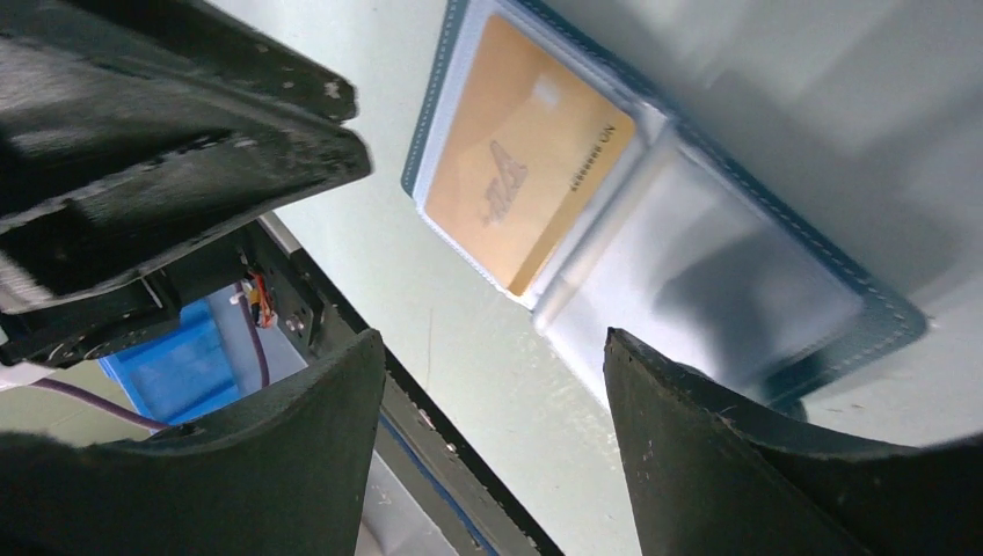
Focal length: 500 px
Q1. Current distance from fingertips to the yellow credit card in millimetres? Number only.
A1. 62

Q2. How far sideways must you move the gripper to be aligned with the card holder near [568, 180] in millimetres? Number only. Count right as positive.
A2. +22

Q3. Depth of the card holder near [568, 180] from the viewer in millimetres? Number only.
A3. 149

